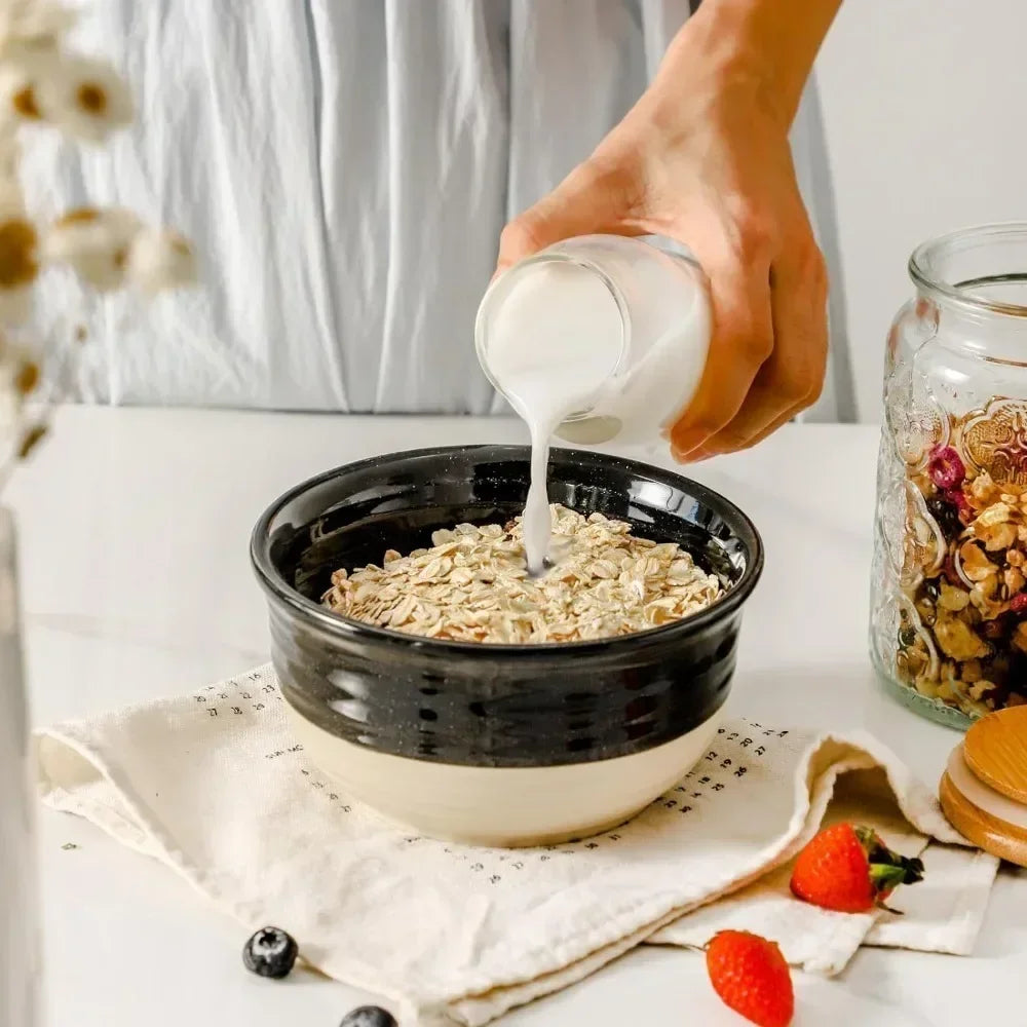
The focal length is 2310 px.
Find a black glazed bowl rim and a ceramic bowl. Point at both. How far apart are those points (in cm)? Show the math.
Black glazed bowl rim: at (537, 648), depth ≈ 66.7 cm
Ceramic bowl: at (498, 696), depth ≈ 67.3 cm
Gap in the image plane ≈ 1.8 cm
Depth gap = 67.3 − 66.7 = 0.6 cm
Distance = √(gap in the image plane² + depth gap²) = √(1.8² + 0.6²) = 1.9 cm
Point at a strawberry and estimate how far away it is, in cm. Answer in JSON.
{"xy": [850, 870], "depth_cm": 66.7}
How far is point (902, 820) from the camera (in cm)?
72.6
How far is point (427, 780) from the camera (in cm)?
68.5
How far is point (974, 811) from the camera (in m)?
0.704
